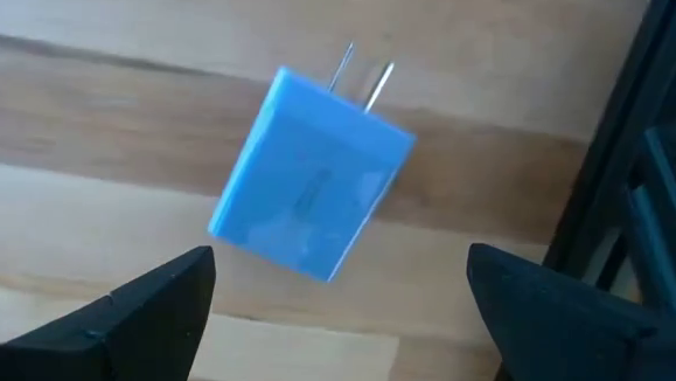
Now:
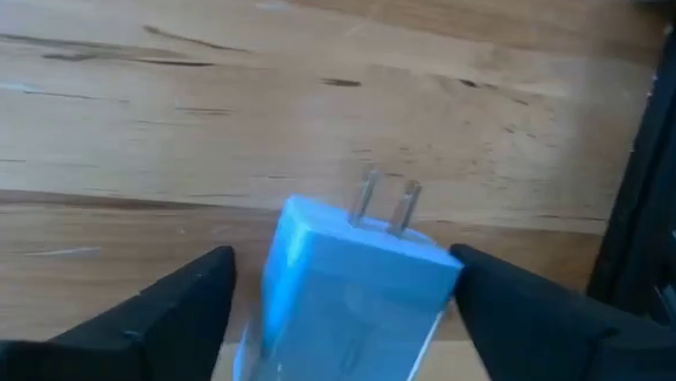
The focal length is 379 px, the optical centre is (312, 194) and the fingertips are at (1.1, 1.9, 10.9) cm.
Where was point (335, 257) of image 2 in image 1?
[303, 102]
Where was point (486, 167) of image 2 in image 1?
[472, 61]
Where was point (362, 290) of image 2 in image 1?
[325, 140]
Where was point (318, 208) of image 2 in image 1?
[302, 75]
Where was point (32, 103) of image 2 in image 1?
out of view
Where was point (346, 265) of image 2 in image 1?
[312, 110]
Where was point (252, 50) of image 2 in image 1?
out of view
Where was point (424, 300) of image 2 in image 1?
[379, 162]
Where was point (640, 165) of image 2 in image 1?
[632, 69]
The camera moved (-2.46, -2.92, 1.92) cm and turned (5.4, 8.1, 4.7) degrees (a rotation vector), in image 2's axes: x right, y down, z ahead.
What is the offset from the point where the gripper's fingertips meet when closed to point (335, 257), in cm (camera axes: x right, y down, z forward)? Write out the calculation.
Same point in image 1: (303, 102)
Lens distortion: small
With the camera's turn undone = (303, 102) rotated by (-5.4, -8.1, -4.7) degrees = (243, 141)
Parallax in y = 141 - 257 = -116 px
Pixels from centre = 141 - 194 = -53 px
Depth = (focal length · move down - pixels from centre · move ahead) / parallax = (379 · (-2.92) - (-53) · 1.92) / (-116) = (-1106.68 - (-101.76)) / (-116) = -1004.92 / (-116) = 8.7 cm
Right of the camera = (x - centre x) · depth / focal length = (335 - 312) · 8.7 / 379 = 0.5 cm
Down from the camera = (y - centre y) · depth / focal length = (257 - 194) · 8.7 / 379 = 1.4 cm
Offset = (right, down, depth) - fingertips = (0.5, 1.4, 8.7) - (1.1, 1.9, 10.9) = (-0.6, -0.5, -2.2) cm
Between the fingers? maybe
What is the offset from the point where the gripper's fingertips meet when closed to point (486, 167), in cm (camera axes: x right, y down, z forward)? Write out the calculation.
Same point in image 1: (472, 61)
Lens distortion: small
With the camera's turn undone = (472, 61) rotated by (-5.4, -8.1, -4.7) degrees = (400, 95)
Parallax in x = 400 - 486 = -86 px
Pixels from centre = 400 - 312 = 88 px
Depth = (focal length · move right - pixels from centre · move ahead) / parallax = (379 · (-2.46) - 88 · 1.92) / (-86) = (-932.34 - 168.96) / (-86) = -1101.3 / (-86) = 12.8 cm
Right of the camera = (x - centre x) · depth / focal length = (486 - 312) · 12.8 / 379 = 5.9 cm
Down from the camera = (y - centre y) · depth / focal length = (167 - 194) · 12.8 / 379 = -0.9 cm
Offset = (right, down, depth) - fingertips = (5.9, -0.9, 12.8) - (1.1, 1.9, 10.9) = (4.8, -2.8, 1.9) cm
Between the fingers? no
